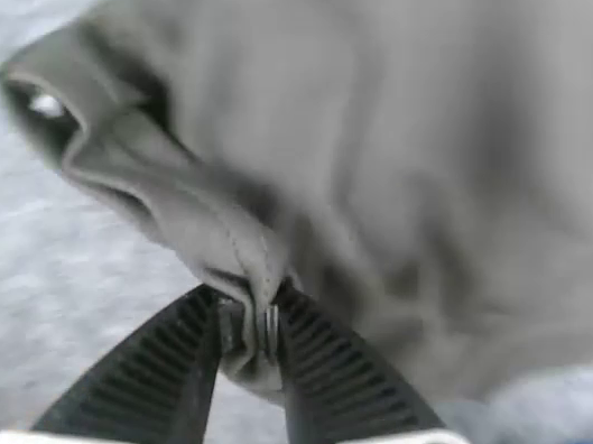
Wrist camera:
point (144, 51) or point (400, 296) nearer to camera The closer one is point (144, 51).
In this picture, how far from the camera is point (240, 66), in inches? Roughly 5.5in from the viewpoint.
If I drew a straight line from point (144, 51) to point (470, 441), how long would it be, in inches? I'd say 7.7in.
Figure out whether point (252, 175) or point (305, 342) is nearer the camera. The closer one is point (305, 342).
